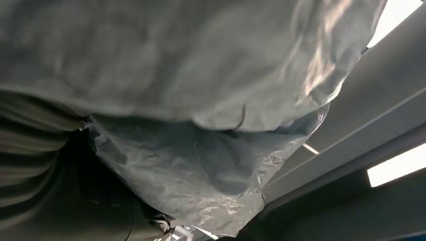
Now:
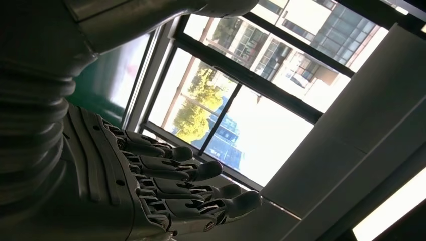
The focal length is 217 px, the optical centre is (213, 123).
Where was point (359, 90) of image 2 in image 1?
out of view
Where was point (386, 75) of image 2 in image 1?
out of view
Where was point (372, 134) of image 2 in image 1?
out of view
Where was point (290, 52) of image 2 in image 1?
out of view
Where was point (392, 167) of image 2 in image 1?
out of view
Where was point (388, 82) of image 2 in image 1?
out of view
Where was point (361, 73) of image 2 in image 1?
out of view
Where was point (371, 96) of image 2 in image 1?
out of view
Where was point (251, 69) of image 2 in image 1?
out of view
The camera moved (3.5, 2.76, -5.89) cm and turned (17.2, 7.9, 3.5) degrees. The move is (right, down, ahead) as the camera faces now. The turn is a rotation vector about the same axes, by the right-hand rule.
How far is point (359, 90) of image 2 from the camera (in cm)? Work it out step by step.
In image 1: out of view, so can't triangulate
Depth ~ 219.9 cm
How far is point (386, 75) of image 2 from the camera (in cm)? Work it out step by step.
In image 1: out of view, so can't triangulate
Depth ~ 209.6 cm
